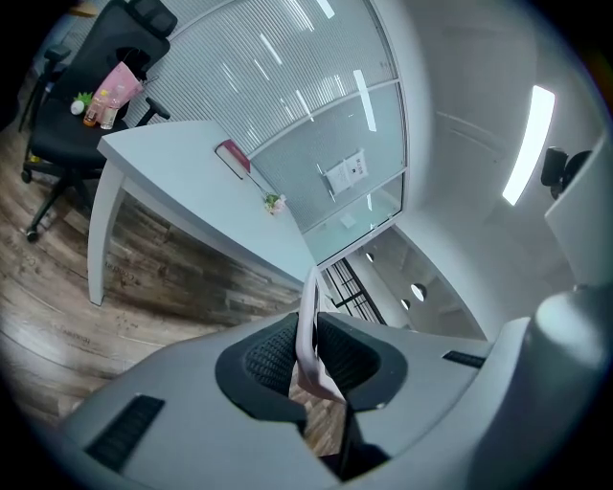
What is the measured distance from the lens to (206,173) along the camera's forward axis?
1.159 feet

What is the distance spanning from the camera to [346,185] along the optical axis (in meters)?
1.583

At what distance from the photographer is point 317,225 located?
189.2cm

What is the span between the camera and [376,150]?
4.508 feet

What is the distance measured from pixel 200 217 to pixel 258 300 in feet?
4.539

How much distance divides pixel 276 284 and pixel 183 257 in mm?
1268

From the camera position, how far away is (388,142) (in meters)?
1.328

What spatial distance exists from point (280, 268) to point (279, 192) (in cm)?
112.7

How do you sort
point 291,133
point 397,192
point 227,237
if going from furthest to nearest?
point 397,192
point 291,133
point 227,237

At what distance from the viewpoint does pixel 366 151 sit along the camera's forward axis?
135.1 cm

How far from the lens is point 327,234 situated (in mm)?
2311

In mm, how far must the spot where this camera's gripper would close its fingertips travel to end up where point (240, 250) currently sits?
297

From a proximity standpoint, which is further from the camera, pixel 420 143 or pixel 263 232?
pixel 420 143

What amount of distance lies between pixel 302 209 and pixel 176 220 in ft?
4.815

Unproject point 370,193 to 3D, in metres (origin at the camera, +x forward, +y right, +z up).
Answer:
(1.841, 0.881, 0.710)

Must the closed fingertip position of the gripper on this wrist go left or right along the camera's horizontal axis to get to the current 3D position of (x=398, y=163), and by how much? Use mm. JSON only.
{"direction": "right", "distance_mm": 1230}

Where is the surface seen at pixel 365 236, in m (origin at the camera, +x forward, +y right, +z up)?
(2.608, 1.111, 0.155)

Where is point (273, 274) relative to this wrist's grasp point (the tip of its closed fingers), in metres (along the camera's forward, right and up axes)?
(0.371, -0.120, -0.046)

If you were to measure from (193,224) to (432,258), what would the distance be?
299.6 cm

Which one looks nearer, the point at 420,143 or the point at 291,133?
the point at 291,133

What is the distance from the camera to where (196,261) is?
1010mm

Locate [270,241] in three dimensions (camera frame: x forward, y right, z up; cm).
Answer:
(51.7, -13.0, 1.2)

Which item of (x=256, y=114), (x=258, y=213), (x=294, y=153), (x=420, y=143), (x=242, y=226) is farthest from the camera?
(x=420, y=143)

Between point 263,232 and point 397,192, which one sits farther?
point 397,192

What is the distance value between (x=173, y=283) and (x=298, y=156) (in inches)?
55.05

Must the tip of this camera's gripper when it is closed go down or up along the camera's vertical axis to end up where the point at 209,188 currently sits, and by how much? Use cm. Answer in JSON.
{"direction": "up", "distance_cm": 20.7}

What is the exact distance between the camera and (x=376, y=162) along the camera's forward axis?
1.488m
